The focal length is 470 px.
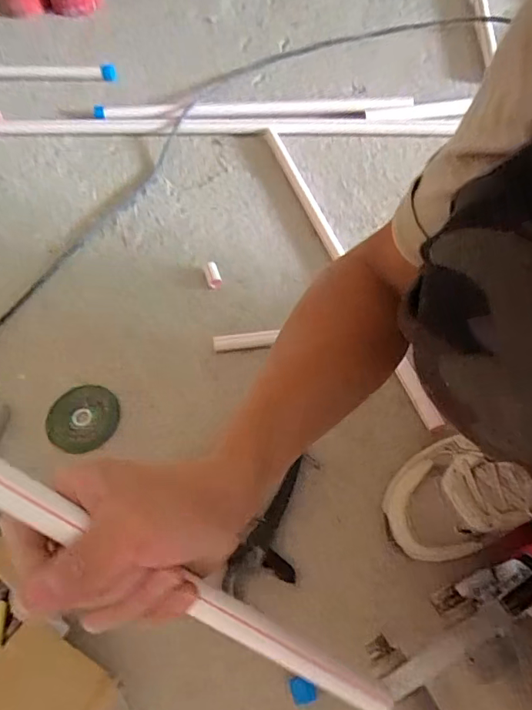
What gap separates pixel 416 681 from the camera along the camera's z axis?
0.38m

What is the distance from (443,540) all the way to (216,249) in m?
0.52

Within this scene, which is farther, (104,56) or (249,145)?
(104,56)

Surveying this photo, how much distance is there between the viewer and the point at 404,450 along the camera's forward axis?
23.06 inches

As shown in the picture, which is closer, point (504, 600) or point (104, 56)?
point (504, 600)

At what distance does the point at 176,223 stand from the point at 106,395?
0.32m

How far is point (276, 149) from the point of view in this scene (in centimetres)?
88.0

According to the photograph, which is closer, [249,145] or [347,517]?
[347,517]

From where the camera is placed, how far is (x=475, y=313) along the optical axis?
15.1 cm

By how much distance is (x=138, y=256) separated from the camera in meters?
0.75

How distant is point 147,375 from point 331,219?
15.11 inches

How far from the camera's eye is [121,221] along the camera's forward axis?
0.78 m

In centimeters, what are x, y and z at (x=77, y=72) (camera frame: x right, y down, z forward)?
(-38.6, -57.6, 97.2)

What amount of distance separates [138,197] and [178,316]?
0.26 metres

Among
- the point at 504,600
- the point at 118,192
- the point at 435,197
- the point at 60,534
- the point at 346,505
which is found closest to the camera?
the point at 60,534

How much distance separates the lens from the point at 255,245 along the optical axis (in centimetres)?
76.7

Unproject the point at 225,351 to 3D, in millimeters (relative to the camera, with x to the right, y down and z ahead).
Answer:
(-57, -4, 652)

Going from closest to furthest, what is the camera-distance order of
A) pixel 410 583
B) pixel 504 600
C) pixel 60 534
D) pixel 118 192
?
pixel 60 534 → pixel 504 600 → pixel 410 583 → pixel 118 192

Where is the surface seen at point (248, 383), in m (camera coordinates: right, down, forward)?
(-0.024, 0.038, 0.621)

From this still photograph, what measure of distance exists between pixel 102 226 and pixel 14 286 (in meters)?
0.17

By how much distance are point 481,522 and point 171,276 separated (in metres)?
0.53

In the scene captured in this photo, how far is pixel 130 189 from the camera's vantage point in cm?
84.2

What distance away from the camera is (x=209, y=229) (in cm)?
77.9
